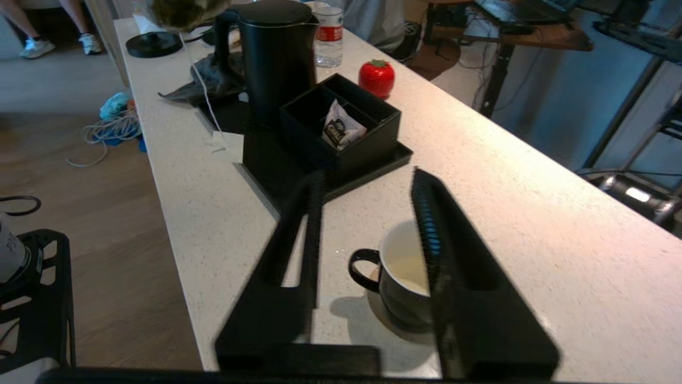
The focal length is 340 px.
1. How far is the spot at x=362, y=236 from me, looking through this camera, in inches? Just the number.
17.9
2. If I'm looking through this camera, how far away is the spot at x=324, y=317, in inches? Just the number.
14.7
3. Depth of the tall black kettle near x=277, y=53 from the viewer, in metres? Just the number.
0.538
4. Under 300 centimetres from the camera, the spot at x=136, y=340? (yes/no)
Yes
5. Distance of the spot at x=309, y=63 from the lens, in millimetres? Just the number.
580
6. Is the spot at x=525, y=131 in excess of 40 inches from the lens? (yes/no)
Yes
